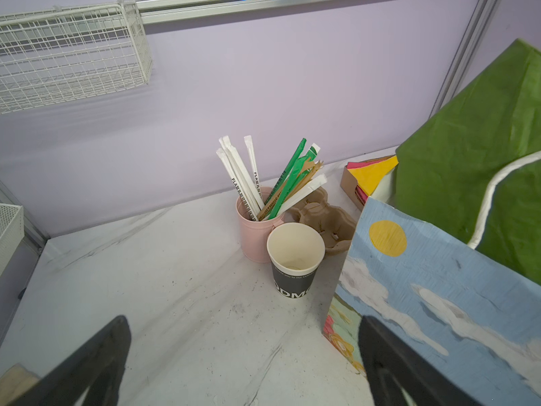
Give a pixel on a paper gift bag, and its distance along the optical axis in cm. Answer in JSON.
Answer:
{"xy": [438, 281], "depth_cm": 18.4}

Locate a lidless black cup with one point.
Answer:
[296,263]

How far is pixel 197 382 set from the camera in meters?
0.326

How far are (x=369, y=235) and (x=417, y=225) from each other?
0.040 meters

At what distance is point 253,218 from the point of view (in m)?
0.449

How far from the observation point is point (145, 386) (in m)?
0.320

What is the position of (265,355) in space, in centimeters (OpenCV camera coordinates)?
(-1.0, 21.8, 35.3)

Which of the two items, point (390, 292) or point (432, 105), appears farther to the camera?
point (432, 105)

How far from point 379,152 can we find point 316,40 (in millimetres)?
394

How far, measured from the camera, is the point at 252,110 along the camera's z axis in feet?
1.821

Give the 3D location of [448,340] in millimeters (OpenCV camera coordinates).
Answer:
(139, 101, 198)

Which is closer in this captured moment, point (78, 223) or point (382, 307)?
point (382, 307)

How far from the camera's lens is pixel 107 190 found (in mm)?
535

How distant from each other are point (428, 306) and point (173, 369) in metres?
0.345

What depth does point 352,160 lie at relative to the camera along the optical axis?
0.726 m

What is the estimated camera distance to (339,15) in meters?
0.503

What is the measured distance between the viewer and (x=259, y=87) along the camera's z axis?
52.7 centimetres

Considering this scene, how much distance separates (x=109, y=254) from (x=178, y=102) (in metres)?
0.354

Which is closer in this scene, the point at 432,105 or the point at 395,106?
the point at 395,106
